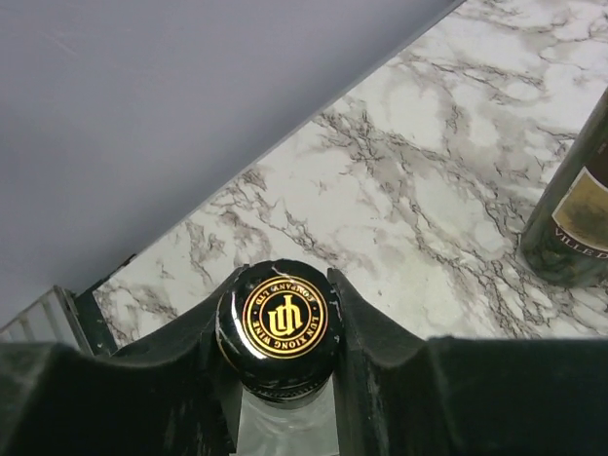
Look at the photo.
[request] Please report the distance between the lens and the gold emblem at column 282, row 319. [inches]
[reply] Roughly 3.9 inches
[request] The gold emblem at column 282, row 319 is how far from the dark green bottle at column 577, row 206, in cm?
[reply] Roughly 22.7 centimeters
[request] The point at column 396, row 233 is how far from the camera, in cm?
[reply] Roughly 38.2 centimeters
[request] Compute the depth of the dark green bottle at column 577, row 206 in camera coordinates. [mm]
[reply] Roughly 236 millimeters
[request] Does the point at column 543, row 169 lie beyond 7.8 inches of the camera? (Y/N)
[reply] Y
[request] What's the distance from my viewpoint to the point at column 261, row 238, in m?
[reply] Roughly 0.415 meters
